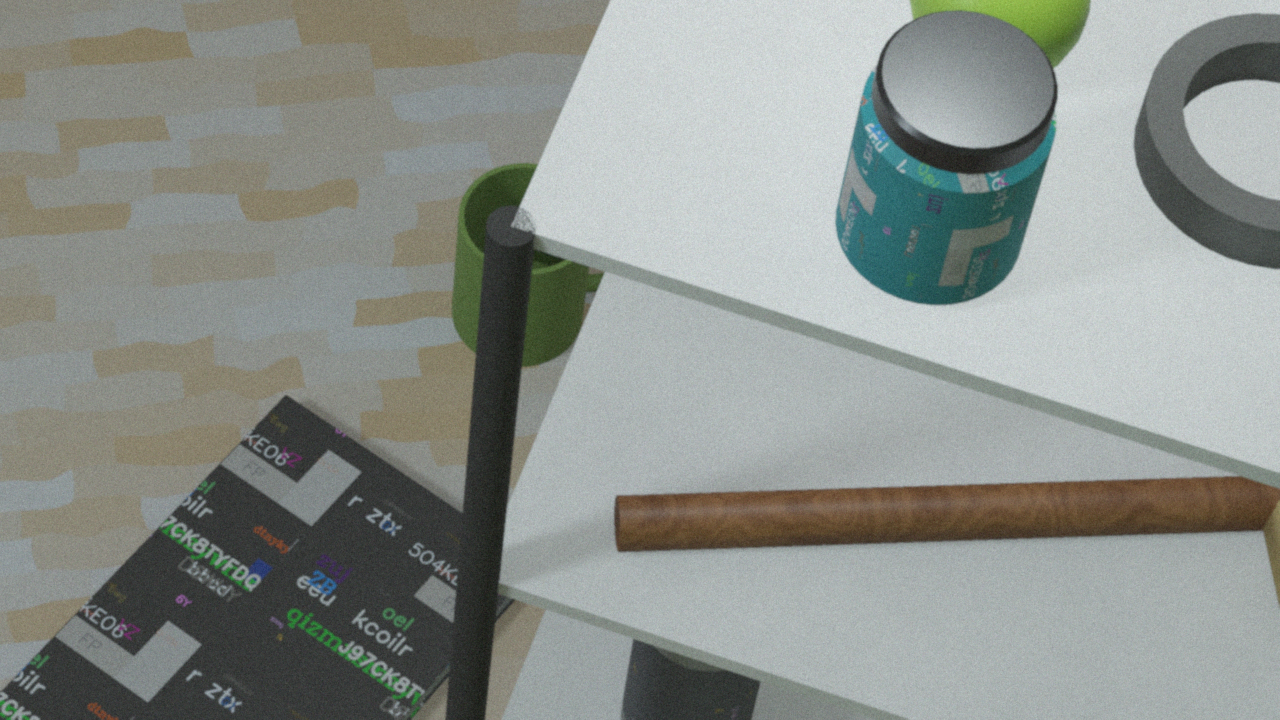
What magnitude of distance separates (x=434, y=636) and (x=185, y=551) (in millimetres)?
137

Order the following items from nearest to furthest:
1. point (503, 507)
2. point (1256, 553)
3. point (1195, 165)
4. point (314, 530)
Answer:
point (1195, 165)
point (503, 507)
point (1256, 553)
point (314, 530)

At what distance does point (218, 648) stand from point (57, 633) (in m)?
0.082

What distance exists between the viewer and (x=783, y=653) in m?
1.514

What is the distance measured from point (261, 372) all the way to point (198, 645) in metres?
0.178

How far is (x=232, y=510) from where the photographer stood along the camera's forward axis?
5.991ft

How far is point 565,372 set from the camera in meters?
1.584

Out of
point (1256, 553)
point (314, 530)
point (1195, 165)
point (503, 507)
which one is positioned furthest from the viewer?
point (314, 530)

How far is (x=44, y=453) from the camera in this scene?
72.94 inches

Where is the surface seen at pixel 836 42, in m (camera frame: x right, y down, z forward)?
(0.077, -0.124, 1.366)

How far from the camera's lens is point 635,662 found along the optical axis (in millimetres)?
1717

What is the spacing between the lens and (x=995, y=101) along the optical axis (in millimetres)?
1233

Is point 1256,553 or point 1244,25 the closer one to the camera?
point 1244,25

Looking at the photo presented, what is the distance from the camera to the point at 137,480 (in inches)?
72.77

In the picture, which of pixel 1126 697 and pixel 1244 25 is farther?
pixel 1126 697

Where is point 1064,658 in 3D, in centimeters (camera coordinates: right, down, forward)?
(18.5, 13.0, 152.4)

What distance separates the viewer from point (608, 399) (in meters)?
1.578

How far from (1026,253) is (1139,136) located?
0.068m

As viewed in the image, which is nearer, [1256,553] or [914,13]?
[914,13]

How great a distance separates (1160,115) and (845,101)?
0.395 feet

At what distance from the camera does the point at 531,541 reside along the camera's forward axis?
1.534 meters

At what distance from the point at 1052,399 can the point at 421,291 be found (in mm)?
704

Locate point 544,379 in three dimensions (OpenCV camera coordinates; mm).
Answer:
(-52, 11, 1905)
